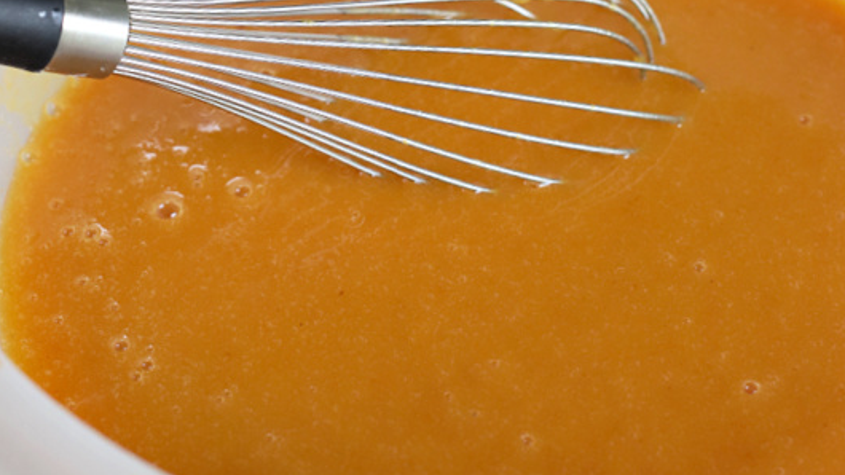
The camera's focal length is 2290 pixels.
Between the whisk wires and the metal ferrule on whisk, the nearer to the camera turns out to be the metal ferrule on whisk.
